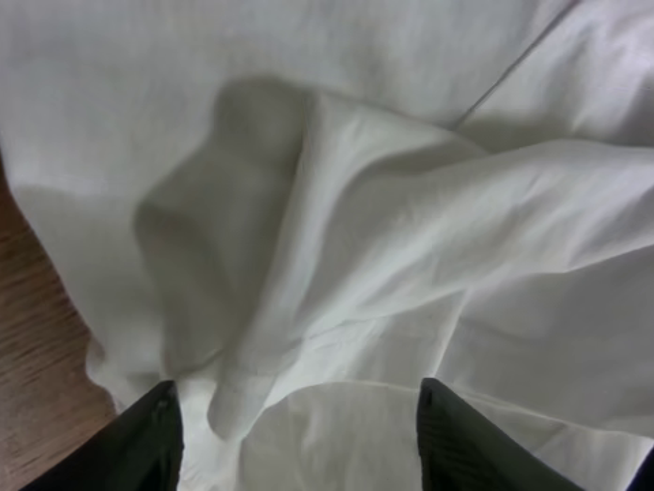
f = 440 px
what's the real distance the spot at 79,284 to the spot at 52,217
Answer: 1.5 cm
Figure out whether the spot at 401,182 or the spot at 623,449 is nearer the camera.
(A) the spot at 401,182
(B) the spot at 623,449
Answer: A
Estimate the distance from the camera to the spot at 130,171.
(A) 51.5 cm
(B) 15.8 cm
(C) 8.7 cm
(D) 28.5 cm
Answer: C
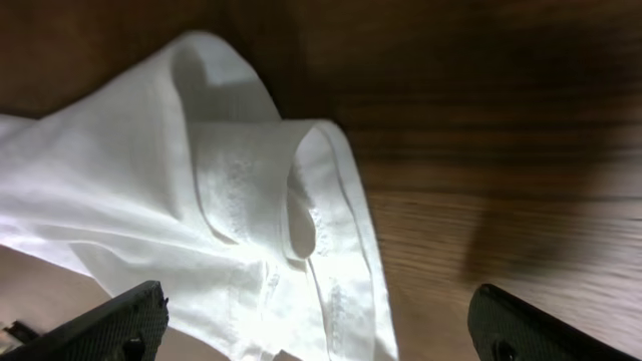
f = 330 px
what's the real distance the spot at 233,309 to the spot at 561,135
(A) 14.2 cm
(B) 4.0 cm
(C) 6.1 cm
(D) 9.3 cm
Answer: A
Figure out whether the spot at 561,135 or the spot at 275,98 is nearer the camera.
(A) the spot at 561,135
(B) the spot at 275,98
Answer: A
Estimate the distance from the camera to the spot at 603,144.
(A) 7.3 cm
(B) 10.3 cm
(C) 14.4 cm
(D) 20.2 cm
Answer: A
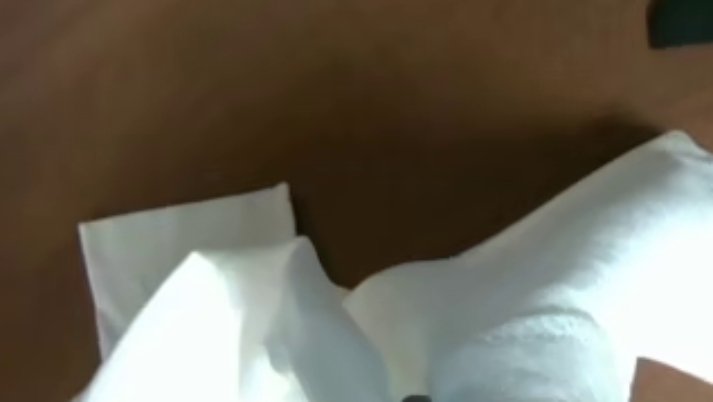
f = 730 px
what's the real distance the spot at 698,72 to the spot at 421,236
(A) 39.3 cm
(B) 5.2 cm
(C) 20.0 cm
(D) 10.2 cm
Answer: C
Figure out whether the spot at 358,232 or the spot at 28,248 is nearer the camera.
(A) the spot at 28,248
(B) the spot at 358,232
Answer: B
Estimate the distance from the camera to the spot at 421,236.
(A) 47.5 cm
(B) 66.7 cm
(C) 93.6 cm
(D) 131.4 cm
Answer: A
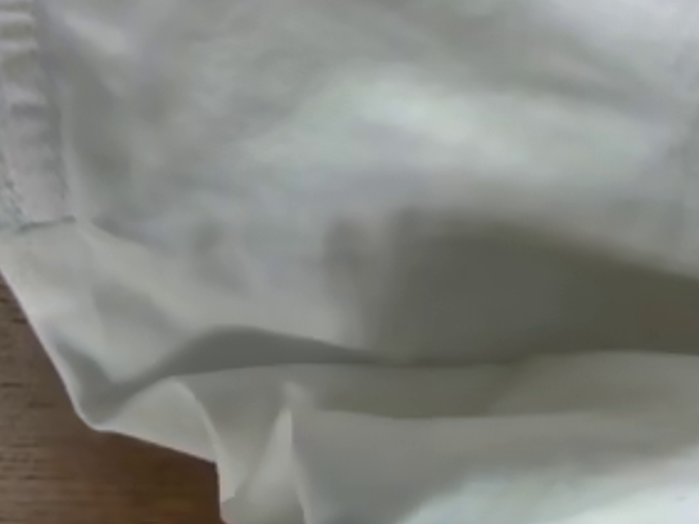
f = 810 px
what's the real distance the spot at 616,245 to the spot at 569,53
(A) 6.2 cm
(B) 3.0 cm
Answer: B
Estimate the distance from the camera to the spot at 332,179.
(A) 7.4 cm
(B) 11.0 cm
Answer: B
